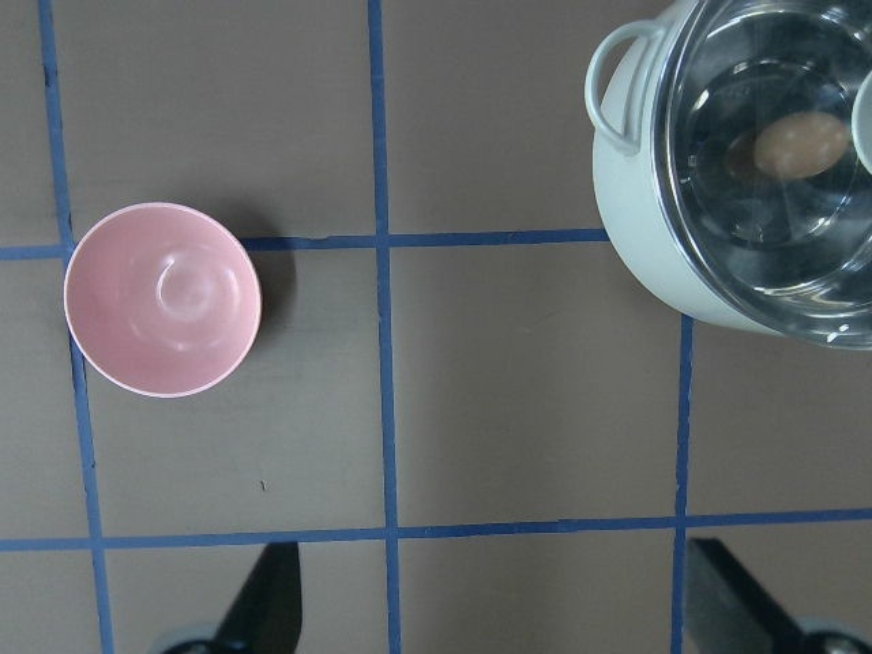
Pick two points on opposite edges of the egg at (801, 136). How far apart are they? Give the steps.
Actual size ≈ 4.3 cm
Edges: (801, 112), (801, 177)
Size in pixels = 177 − 112 = 65 px
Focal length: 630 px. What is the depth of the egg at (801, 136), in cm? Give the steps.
Depth = focal length × actual size / size in pixels = 630 × 4.3 / 65 = 41.7 cm
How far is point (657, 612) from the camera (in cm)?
53.1
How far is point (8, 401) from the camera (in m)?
0.49
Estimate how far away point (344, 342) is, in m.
0.49
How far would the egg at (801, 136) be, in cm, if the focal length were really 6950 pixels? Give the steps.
Depth = focal length × actual size / size in pixels = 6950 × 4.3 / 65 = 459.8 cm
